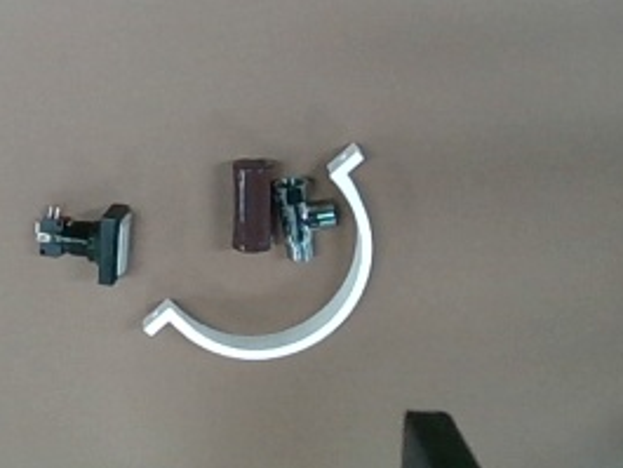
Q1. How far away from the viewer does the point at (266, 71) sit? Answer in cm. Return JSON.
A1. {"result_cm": 62.5}

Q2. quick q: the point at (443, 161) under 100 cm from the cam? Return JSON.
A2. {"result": true}

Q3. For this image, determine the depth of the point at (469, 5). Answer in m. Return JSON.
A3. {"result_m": 0.628}

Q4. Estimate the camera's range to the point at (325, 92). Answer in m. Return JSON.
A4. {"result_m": 0.635}

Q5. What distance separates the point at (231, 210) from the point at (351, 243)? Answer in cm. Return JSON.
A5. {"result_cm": 9.0}

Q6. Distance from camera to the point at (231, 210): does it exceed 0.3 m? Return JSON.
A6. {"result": true}

